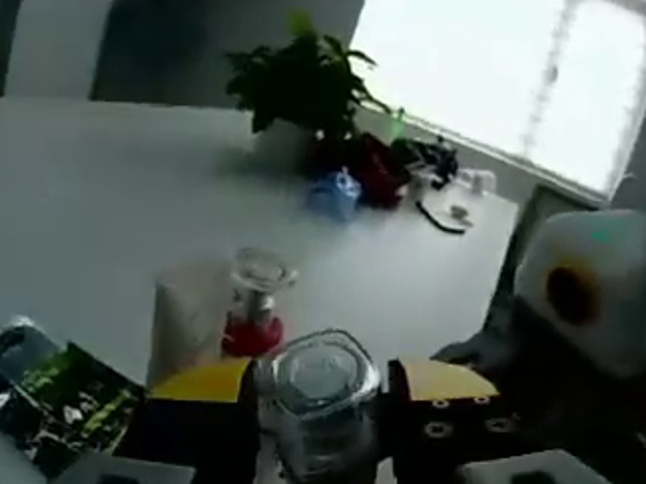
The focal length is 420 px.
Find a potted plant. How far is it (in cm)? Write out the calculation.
Pixel: (302, 90)
Endpoints: (284, 46), (334, 142)
Size in pixels = √((334 - 284)² + (142 - 46)²) = 108 px
Physical size ≈ 27.4 cm
Depth = focal length × physical size / size in pixels = 420 × 27.4 / 108 = 106.6 cm
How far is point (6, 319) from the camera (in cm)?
29.3
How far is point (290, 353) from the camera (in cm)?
10.9
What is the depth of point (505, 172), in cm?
212.9
